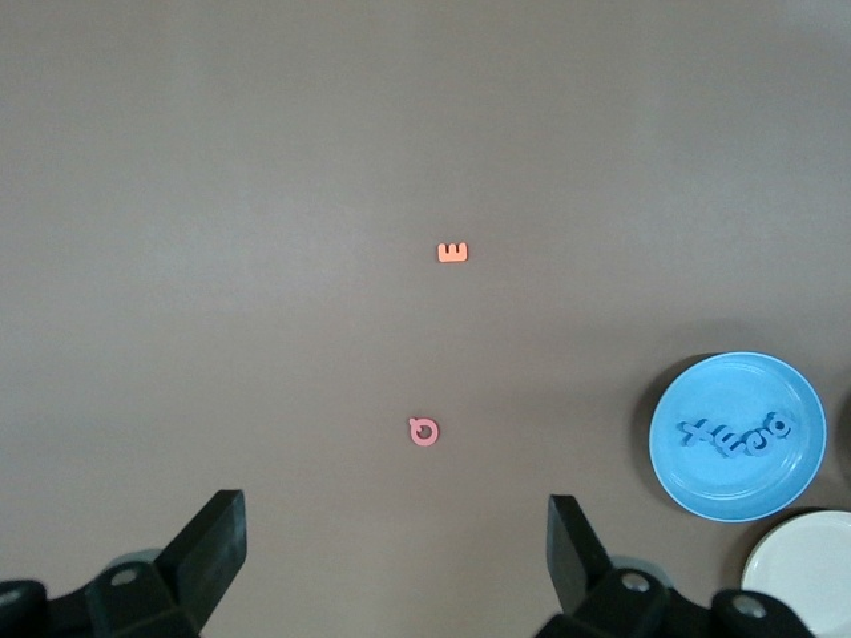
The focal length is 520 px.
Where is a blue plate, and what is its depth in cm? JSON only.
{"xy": [737, 425], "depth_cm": 59.8}
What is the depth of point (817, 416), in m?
0.575
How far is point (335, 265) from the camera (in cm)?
59.8
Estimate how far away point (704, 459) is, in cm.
60.3
